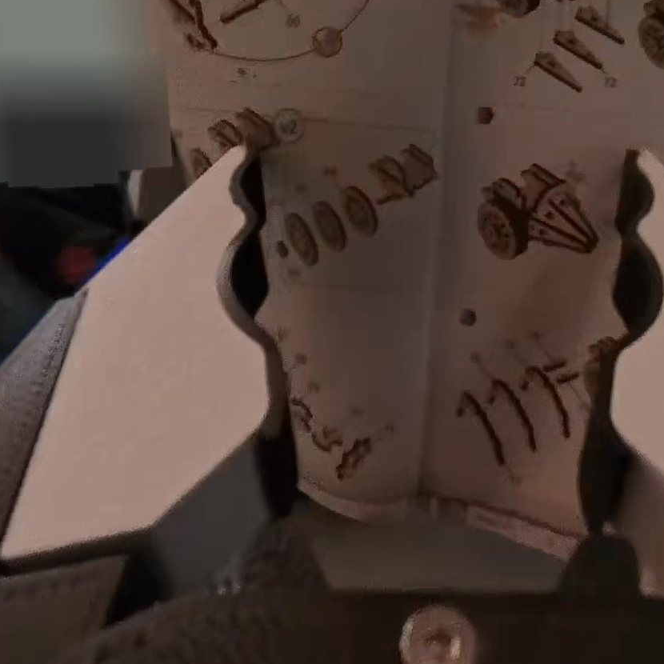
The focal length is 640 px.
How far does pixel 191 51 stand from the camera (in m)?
0.139

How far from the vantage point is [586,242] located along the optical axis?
13.0 centimetres

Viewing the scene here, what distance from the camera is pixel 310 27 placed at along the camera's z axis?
0.129m

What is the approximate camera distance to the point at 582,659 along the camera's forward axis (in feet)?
0.173

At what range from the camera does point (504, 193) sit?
0.436ft
